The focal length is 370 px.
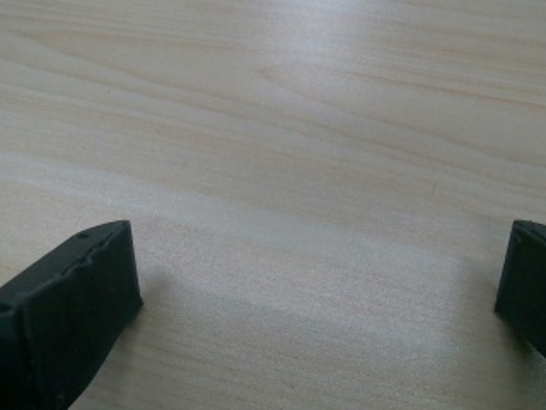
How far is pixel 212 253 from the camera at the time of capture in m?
0.113

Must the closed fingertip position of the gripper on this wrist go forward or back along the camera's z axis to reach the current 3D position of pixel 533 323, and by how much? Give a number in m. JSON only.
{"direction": "back", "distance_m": 0.038}

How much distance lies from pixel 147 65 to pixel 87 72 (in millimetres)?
24

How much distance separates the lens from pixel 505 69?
148 mm

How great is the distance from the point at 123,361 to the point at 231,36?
0.131 meters

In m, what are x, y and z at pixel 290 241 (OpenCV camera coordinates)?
(0.006, 0.011, 0.114)

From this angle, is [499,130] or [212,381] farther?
[499,130]

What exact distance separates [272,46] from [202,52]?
1.15 inches

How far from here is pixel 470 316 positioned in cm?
10.2

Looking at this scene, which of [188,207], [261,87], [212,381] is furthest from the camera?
[261,87]

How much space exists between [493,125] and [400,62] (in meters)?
0.044

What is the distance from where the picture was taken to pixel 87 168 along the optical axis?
0.129m

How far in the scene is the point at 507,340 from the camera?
0.324ft

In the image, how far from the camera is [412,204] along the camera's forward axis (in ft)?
0.392

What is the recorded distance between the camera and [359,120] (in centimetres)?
13.6

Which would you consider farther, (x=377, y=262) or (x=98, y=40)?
(x=98, y=40)

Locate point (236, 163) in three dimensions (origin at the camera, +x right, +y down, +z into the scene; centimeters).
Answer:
(-1.3, -1.4, 12.8)

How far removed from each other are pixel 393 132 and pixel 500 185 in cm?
4.0

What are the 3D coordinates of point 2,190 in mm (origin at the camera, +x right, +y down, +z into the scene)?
(-90, -5, 125)

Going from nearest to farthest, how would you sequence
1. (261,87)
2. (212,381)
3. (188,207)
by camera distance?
(212,381) → (188,207) → (261,87)

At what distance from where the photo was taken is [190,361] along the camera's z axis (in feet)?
0.324

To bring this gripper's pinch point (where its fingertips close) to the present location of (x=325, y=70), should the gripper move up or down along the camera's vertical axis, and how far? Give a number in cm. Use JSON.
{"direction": "up", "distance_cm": 6.0}

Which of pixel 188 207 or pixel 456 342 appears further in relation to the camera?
pixel 188 207

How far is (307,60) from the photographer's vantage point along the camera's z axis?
0.497 ft

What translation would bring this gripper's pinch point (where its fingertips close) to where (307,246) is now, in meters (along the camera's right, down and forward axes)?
(-0.001, 0.006, 0.001)

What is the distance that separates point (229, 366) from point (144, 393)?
22 mm

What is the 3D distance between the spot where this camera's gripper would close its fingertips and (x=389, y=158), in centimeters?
4.0
